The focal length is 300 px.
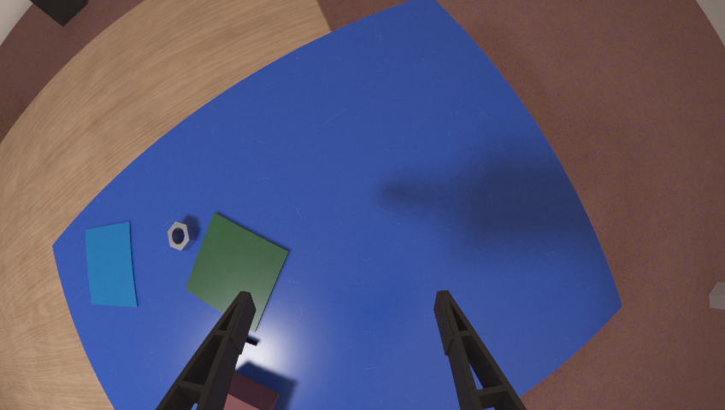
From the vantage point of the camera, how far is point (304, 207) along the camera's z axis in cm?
26.1

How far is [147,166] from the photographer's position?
274 millimetres

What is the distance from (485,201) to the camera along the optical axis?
0.256m

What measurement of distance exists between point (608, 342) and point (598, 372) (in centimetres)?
14.0

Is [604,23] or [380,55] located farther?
[604,23]

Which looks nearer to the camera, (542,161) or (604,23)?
(542,161)

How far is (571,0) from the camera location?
3.471 feet

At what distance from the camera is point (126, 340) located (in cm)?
24.8

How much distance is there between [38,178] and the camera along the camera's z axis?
11.26 inches

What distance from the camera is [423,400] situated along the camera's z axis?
0.233 metres

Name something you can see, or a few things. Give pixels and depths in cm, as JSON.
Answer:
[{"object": "tile", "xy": [235, 266], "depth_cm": 25.2}, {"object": "nut", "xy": [176, 233], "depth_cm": 25.6}, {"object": "block", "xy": [249, 395], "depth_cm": 21.3}]

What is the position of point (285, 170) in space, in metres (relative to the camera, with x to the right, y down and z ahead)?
(-0.072, -0.032, 0.266)

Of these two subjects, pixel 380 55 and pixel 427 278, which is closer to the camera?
pixel 427 278

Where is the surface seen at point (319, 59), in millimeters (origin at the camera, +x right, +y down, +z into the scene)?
(-45, -152, 281)

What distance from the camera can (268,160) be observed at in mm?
268

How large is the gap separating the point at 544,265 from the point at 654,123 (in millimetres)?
1582

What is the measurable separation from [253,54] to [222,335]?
0.965 feet

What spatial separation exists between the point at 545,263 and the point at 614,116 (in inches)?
50.80
